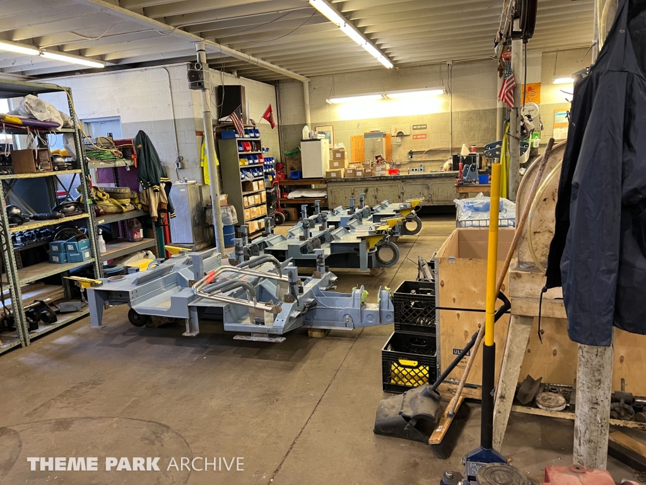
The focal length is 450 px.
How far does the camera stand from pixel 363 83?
1173cm

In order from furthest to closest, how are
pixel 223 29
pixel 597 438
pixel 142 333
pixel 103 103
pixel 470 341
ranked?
pixel 103 103, pixel 223 29, pixel 142 333, pixel 470 341, pixel 597 438

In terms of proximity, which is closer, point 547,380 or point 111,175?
point 547,380

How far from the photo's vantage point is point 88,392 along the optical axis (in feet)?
11.2

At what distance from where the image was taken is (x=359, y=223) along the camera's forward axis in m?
7.11

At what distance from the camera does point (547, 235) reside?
203cm

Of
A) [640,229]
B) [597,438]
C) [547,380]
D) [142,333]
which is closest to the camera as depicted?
[640,229]

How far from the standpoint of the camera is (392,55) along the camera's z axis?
9945 millimetres

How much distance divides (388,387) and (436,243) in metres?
5.12

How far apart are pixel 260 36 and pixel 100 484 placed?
712 cm

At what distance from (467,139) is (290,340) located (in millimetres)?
8818

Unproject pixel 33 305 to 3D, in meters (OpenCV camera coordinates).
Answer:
(-3.12, 0.68, 4.86)

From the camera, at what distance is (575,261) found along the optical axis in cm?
150

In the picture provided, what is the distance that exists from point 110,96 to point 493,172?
8985 mm

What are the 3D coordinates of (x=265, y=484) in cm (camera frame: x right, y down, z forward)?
(-29, 125, 233)

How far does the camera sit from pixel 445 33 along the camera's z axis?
8195 mm

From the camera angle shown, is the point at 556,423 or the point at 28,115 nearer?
the point at 556,423

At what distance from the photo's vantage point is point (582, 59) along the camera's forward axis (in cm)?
1021

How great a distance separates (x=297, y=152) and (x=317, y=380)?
970cm

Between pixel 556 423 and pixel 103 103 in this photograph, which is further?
pixel 103 103

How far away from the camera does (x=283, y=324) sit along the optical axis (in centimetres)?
359

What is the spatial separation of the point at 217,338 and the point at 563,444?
294cm

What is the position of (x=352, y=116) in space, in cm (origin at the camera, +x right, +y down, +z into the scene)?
(78, -335, 1198)
